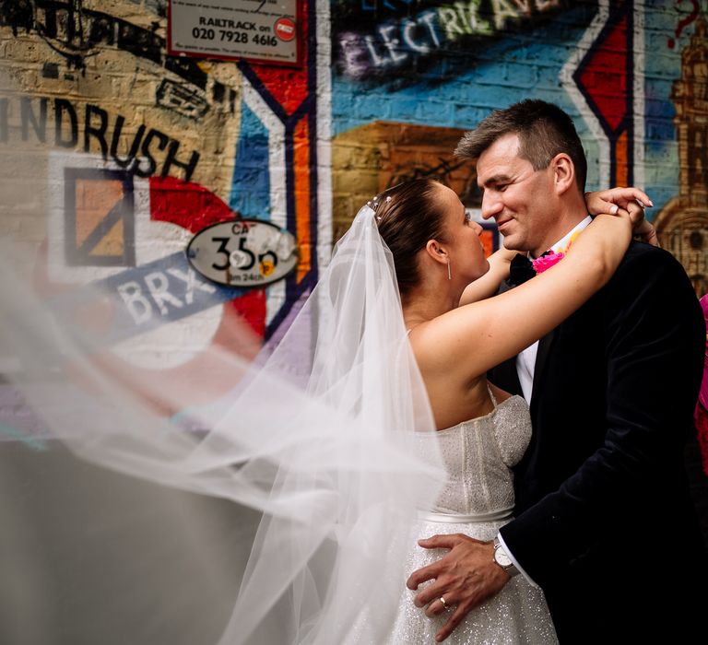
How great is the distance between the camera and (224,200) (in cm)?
328

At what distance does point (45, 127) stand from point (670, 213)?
10.8 feet

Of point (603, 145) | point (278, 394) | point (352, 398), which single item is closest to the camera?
point (352, 398)

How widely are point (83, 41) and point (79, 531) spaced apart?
2.11 metres

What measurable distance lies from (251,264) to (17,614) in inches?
68.5

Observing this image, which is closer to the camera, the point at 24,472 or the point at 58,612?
the point at 58,612

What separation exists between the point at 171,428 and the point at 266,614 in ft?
5.04

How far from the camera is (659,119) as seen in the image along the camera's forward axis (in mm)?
3912

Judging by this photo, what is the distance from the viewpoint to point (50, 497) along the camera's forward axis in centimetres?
280

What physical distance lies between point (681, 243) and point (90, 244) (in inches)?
125

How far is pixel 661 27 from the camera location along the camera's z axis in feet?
12.8

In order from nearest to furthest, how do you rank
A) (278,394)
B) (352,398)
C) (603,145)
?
(352,398), (278,394), (603,145)

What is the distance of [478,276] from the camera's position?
1764 millimetres

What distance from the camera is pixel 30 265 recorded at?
299 centimetres

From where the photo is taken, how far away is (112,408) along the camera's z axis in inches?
99.4

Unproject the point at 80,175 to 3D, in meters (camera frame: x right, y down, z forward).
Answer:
(-1.23, -0.66, 3.07)

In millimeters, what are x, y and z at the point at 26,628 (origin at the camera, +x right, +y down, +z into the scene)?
(-1110, 1038, 2318)

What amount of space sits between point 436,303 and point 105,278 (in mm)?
1915

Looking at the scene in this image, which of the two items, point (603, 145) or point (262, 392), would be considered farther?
point (603, 145)

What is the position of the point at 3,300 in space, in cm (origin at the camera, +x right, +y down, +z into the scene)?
(-109, -7, 212)

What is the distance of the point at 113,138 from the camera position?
312 centimetres

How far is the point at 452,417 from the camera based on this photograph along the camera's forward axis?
1.57 metres

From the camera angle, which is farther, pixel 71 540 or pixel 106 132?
pixel 106 132
